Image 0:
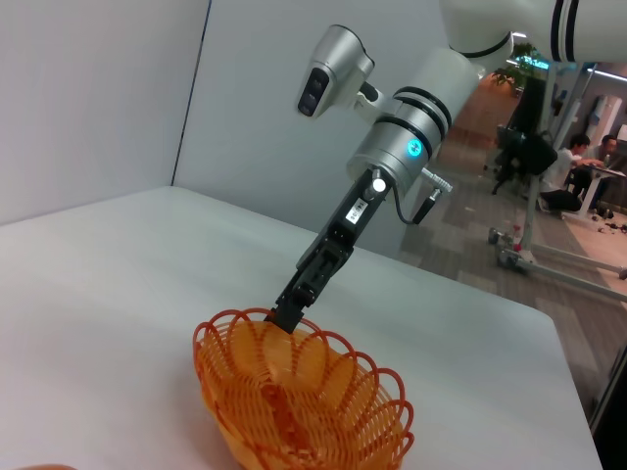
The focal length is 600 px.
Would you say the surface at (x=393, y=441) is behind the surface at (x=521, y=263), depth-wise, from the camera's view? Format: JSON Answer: {"estimate": false}
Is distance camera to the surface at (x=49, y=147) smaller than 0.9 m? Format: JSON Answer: {"estimate": true}
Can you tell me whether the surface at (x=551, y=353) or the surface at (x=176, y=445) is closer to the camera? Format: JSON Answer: {"estimate": "surface at (x=176, y=445)"}
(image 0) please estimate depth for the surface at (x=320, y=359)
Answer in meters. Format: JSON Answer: {"estimate_m": 0.424}
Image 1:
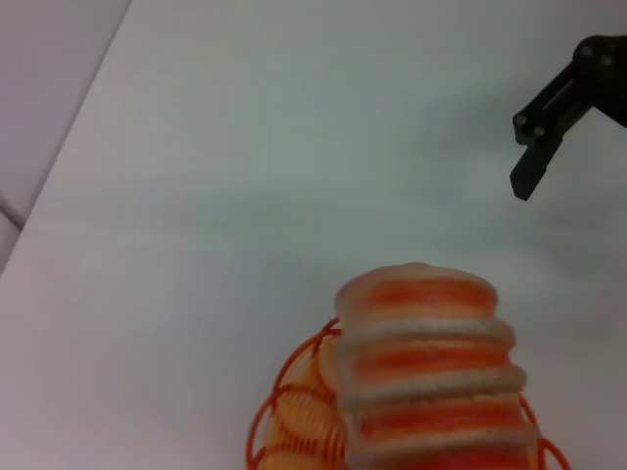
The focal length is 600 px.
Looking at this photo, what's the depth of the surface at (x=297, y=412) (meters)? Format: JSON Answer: {"estimate_m": 0.286}
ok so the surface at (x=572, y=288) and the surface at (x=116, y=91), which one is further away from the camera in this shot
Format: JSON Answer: {"estimate": "surface at (x=116, y=91)"}
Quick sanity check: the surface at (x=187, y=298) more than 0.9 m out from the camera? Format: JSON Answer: {"estimate": false}
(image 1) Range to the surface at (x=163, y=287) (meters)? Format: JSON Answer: {"estimate_m": 0.386}
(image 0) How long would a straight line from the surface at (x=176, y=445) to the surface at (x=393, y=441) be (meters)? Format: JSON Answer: {"estimate_m": 0.128}
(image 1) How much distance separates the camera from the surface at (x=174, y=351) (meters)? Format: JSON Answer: {"estimate_m": 0.360}
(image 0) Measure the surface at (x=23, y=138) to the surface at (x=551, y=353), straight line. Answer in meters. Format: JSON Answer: {"estimate_m": 0.588}
